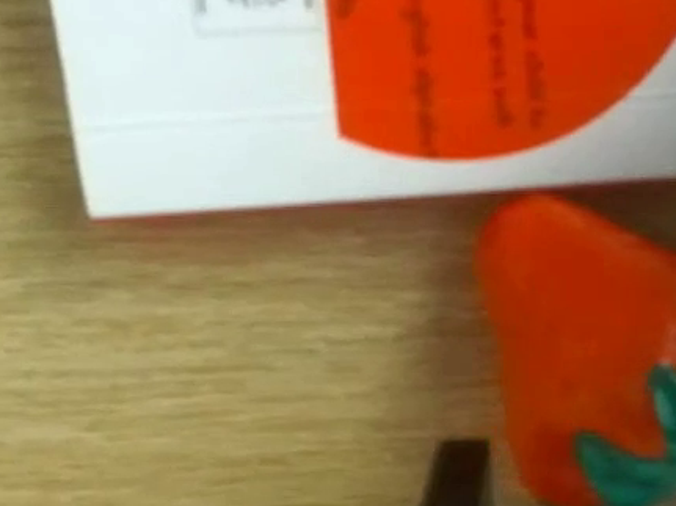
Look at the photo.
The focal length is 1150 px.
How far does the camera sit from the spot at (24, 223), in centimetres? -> 18.7 cm.
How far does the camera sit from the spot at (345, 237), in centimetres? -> 18.5 cm.
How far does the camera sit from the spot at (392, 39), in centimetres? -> 16.7 cm.
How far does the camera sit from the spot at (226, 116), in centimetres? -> 17.0 cm.
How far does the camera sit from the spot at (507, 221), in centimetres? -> 16.9 cm.
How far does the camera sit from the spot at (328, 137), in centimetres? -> 17.0 cm.
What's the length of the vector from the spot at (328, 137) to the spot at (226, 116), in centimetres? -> 1.4 cm.
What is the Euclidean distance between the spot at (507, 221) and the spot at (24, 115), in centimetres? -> 7.2 cm.
